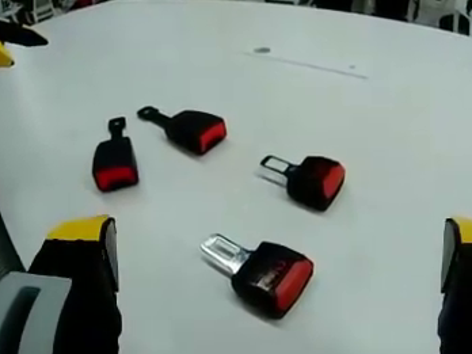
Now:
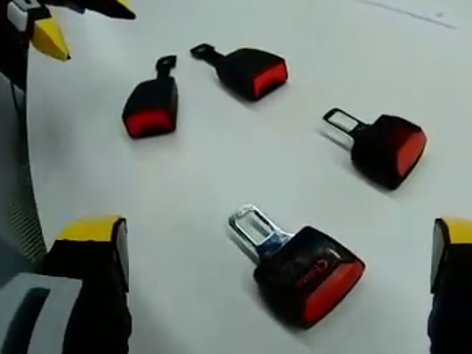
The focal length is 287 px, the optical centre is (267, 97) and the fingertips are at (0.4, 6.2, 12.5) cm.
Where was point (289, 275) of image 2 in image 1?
[259, 278]
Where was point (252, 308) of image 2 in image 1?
[231, 309]
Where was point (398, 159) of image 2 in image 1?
[324, 188]
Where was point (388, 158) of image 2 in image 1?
[316, 188]
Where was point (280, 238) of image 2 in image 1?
[244, 253]
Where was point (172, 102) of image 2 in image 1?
[133, 158]
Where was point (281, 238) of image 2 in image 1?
[245, 253]
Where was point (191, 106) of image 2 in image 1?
[147, 162]
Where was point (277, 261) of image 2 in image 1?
[246, 269]
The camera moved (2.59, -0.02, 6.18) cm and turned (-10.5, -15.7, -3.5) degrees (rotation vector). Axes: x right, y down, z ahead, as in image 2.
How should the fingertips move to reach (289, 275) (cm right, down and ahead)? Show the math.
Match in image 1: (259, 278)
Lens distortion: too large to triangulate
Depth ≈ 13.1 cm
Right of the camera ≈ 1.2 cm
Down from the camera ≈ 9.5 cm
From the fingertips = (right, down, depth) - fingertips = (1.2, 9.5, 13.1) - (0.4, 6.2, 12.5) = (0.8, 3.3, 0.6) cm
If I closed now, would that point be between the fingertips? no
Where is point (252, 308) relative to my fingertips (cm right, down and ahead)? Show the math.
Match in image 1: (231, 309)
Lens distortion: too large to triangulate
Depth ≈ 13.8 cm
Right of the camera ≈ -0.9 cm
Down from the camera ≈ 12.7 cm
From the fingertips = (right, down, depth) - fingertips = (-0.9, 12.7, 13.8) - (0.4, 6.2, 12.5) = (-1.3, 6.5, 1.3) cm
If I closed now, would that point be between the fingertips? no
